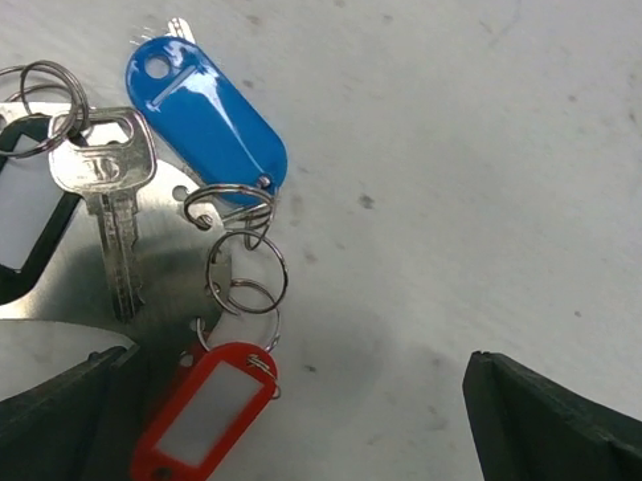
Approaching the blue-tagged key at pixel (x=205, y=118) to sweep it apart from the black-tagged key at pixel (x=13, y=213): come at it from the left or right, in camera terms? Left.
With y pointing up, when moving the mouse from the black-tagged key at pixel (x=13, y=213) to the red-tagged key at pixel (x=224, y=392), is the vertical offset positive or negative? Negative.
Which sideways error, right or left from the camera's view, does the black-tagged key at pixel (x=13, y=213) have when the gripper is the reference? Left.
